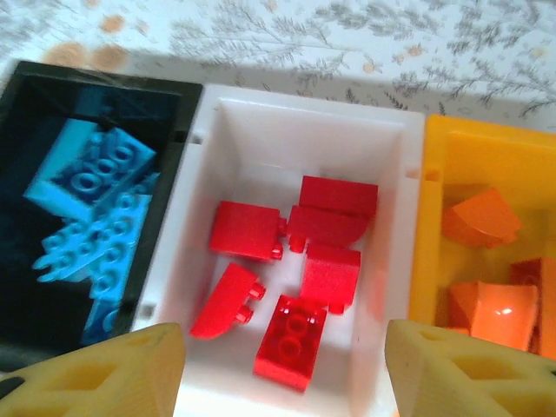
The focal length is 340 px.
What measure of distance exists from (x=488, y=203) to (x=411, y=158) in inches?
2.87

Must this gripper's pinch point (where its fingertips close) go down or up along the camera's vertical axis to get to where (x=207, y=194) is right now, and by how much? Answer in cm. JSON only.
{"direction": "up", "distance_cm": 4.3}

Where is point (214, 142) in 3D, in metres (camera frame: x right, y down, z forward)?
(-0.037, -0.036, 0.187)

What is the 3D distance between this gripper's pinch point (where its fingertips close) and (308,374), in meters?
0.104

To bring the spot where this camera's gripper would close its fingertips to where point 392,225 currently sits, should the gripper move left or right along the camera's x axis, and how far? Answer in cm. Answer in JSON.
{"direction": "right", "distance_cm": 5.3}

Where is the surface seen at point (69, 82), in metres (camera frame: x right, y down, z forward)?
(-0.125, -0.074, 0.198)

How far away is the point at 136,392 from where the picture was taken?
6.7cm

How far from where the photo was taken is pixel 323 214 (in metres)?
0.208

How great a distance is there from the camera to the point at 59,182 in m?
0.205

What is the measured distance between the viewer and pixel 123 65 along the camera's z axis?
294 mm

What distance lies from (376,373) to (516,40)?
29.4 centimetres

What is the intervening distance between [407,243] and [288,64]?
194 millimetres

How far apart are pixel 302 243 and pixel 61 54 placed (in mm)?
280

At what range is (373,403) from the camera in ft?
0.466

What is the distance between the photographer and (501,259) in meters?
0.225

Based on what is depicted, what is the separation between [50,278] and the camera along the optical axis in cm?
22.2

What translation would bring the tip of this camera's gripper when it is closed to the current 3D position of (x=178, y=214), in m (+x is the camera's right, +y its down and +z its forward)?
(-0.052, -0.033, 0.075)

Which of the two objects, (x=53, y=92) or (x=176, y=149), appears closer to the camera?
(x=176, y=149)

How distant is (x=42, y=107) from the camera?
0.711 ft

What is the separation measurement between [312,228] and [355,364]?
0.267 ft

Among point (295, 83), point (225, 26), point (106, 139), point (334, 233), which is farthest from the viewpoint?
point (225, 26)

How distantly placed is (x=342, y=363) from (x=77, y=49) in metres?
0.339

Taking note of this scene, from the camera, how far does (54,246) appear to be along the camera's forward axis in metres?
0.225

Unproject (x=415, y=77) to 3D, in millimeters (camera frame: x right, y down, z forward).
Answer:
(110, -106, 274)

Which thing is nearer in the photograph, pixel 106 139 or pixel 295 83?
pixel 106 139

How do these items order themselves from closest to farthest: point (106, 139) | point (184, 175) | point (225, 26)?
point (184, 175)
point (106, 139)
point (225, 26)
